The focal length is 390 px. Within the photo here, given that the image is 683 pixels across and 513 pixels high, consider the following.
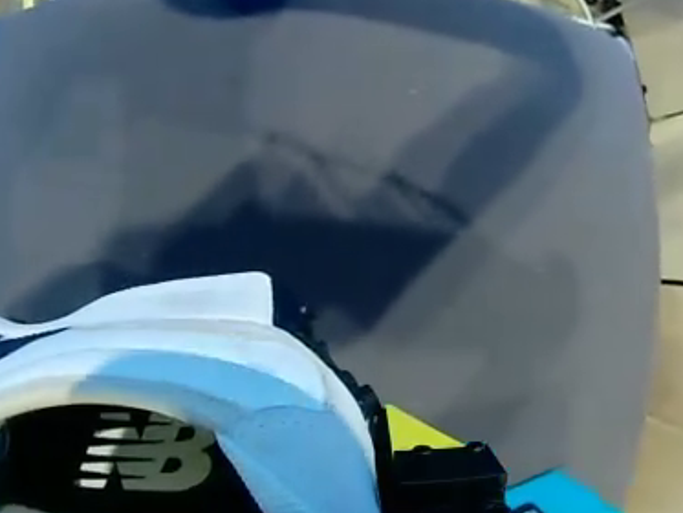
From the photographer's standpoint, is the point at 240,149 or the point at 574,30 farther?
the point at 574,30

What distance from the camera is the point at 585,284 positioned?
0.422 m

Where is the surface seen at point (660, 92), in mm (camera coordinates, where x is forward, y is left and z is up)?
(1220, -1465, 774)

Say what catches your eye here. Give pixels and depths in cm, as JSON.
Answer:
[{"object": "heel collar", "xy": [198, 416], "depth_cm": 6.6}]

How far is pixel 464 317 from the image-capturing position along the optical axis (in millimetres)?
385

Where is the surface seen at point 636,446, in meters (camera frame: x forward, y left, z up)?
(0.472, -0.513, -0.335)

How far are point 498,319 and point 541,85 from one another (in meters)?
0.295

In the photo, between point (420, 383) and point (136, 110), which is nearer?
point (136, 110)

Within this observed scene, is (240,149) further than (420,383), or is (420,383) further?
(420,383)

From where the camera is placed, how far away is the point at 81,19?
29.2cm

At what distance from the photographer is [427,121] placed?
372 mm

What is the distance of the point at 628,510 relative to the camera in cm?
109.0

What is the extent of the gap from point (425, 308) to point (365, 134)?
18.0 centimetres

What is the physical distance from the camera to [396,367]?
37.0 centimetres

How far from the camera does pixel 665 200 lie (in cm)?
114.0

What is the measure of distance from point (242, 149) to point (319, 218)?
9.6cm

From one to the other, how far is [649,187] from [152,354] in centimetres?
65.4

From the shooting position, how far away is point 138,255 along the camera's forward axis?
0.318m
